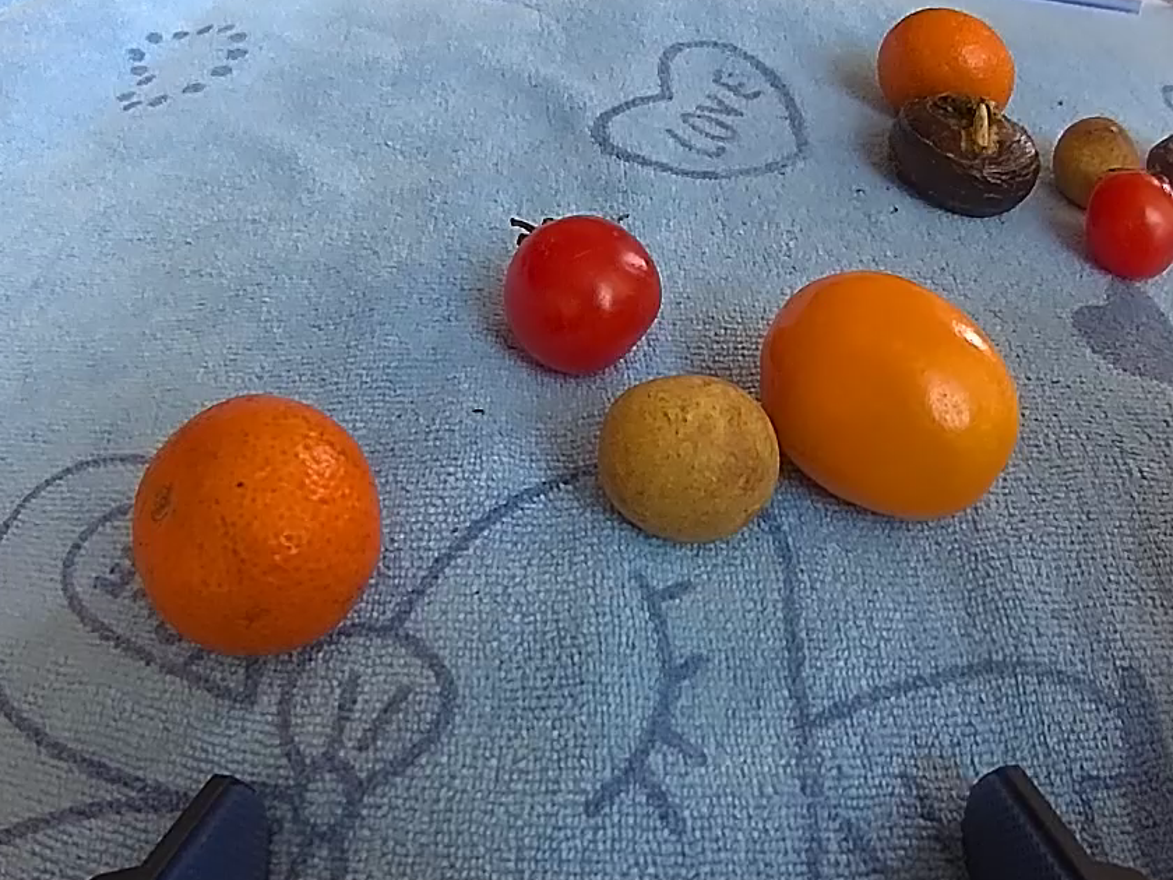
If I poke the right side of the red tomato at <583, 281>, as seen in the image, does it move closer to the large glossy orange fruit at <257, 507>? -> yes
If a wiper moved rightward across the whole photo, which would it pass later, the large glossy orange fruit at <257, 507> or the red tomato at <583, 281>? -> the red tomato
